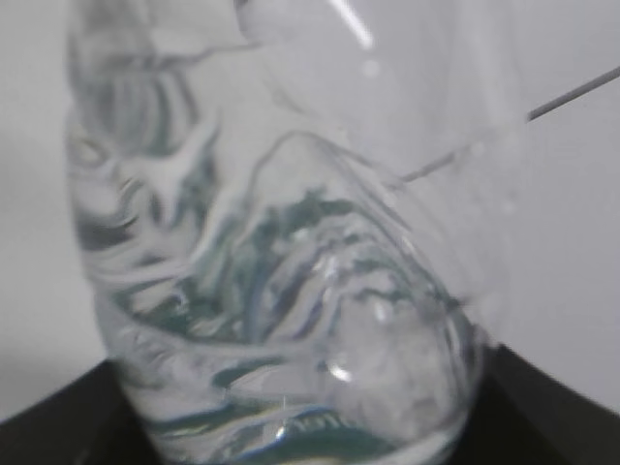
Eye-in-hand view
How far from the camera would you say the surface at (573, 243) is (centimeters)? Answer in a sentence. From the look of it, the surface at (573, 243) is 33 cm from the camera.
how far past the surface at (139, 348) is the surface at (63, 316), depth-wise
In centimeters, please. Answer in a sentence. Compared with the surface at (139, 348), the surface at (63, 316) is farther from the lens by 15 cm.
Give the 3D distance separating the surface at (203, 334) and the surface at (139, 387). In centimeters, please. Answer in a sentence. The straight-line distance between the surface at (203, 334) and the surface at (139, 387) is 4 cm.
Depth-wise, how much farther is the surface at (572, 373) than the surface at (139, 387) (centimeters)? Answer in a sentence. Taking the surface at (139, 387) as the reference, the surface at (572, 373) is farther away by 24 cm.
